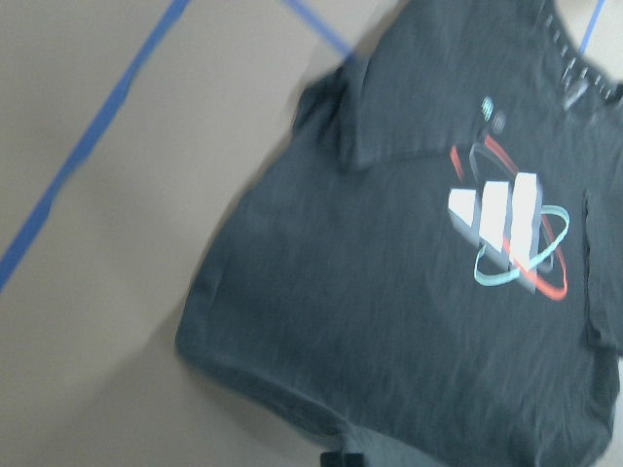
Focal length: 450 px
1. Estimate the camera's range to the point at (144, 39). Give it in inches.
12.4
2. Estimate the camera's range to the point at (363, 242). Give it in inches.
15.4
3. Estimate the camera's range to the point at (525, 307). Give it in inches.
19.4
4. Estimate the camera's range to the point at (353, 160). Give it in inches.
15.2
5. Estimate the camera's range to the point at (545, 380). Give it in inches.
19.9
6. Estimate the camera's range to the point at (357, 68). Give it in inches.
15.2
